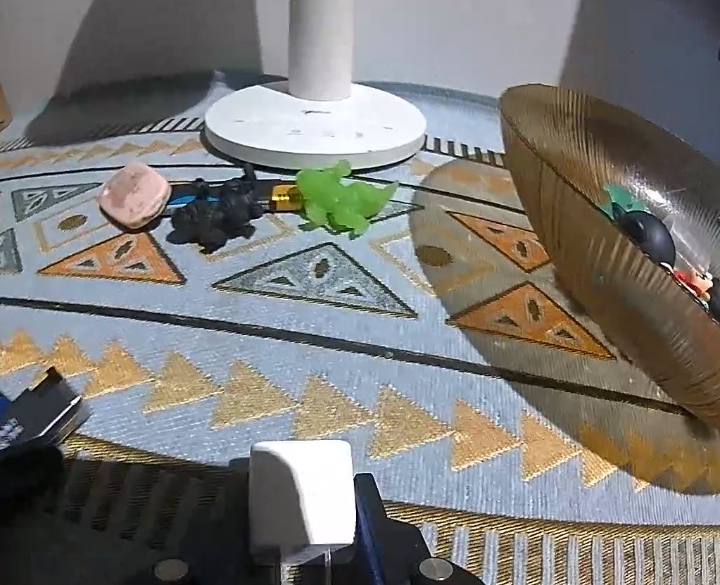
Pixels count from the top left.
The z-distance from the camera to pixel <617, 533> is 12 cm.
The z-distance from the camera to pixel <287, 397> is 14 cm.
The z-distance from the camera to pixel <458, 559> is 11 cm.
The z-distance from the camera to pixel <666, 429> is 15 cm.
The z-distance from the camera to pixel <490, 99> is 36 cm.
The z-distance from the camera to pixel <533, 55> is 33 cm.
